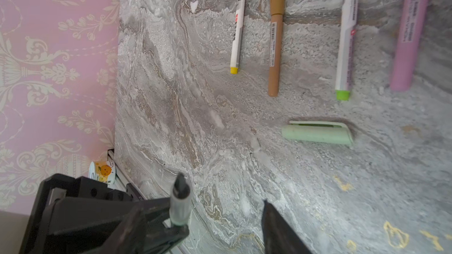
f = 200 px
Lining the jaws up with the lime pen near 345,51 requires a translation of one hundred eighteen millimetres right and fifty millimetres up.
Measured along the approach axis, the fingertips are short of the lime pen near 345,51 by ninety-seven millimetres.
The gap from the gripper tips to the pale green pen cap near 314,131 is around one hundred thirty-five millimetres.
